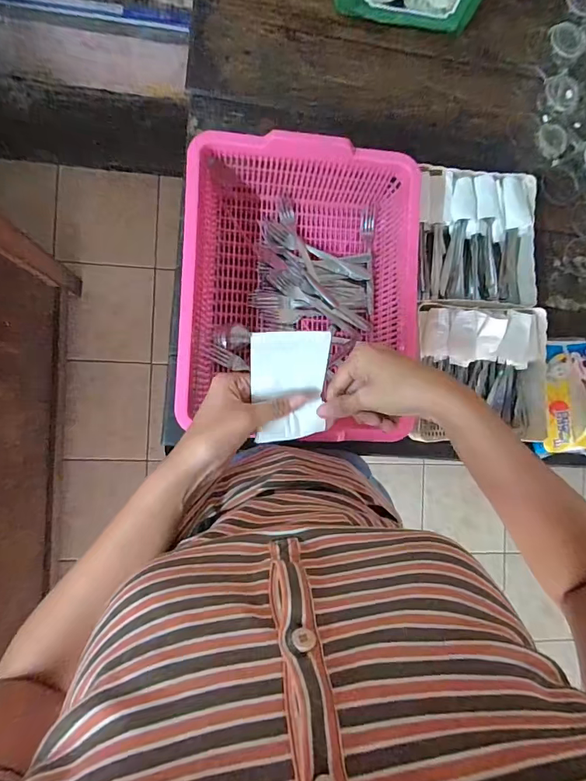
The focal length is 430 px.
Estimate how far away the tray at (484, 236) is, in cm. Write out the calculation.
Opposite edges: (477, 172), (477, 303)
Real span ≈ 21.0 cm
Span in the image = 303 − 172 = 131 px
Depth = focal length × real span / span in the image = 430 × 21.0 / 131 = 68.9 cm
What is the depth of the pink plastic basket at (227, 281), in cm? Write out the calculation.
Opposite edges: (188, 145), (186, 429)
Real span ≈ 40.7 cm
Span in the image = √((188 − 186)² + (429 − 145)²) = 284 px
Depth = focal length × real span / span in the image = 430 × 40.7 / 284 = 61.6 cm
